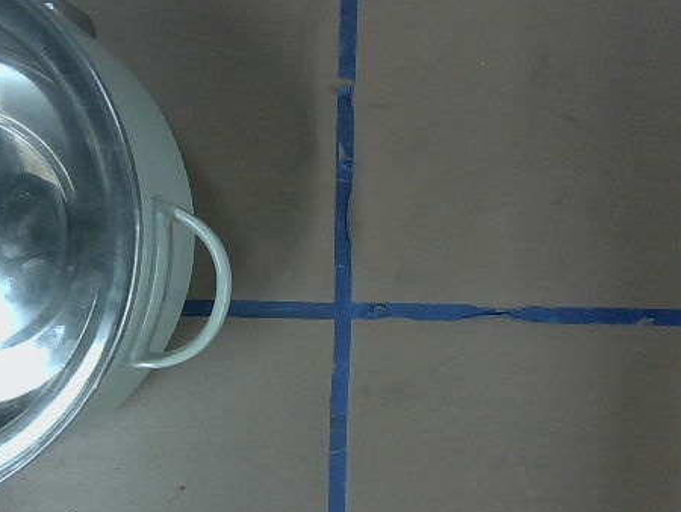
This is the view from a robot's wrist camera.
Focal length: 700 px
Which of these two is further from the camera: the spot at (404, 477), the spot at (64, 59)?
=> spot at (404, 477)
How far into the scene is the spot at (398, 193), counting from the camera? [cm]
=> 41.0
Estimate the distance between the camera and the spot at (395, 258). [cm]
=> 41.1
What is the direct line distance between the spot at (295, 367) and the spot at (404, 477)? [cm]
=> 9.2
